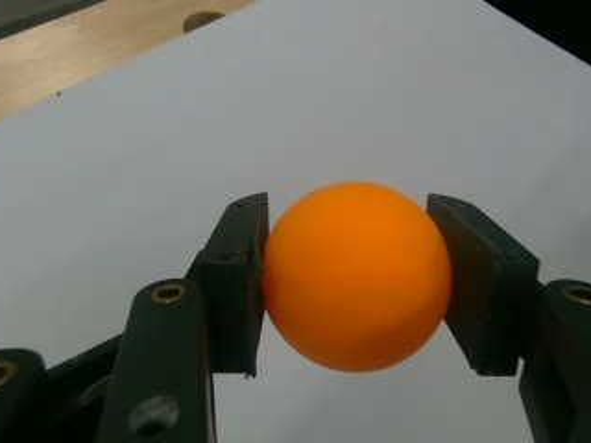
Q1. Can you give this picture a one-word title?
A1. Grasp

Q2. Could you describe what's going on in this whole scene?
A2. A dark two-fingered gripper is holding a smooth, bright orange ball between its jaws. Beneath it is a plain pale grey or white surface, with some light wood showing in the upper left corner.

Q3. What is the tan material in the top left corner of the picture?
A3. It looks like a light wooden surface.

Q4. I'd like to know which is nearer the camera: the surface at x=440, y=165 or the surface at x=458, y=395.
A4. surface at x=458, y=395

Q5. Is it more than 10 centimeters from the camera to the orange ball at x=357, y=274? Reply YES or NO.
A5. NO

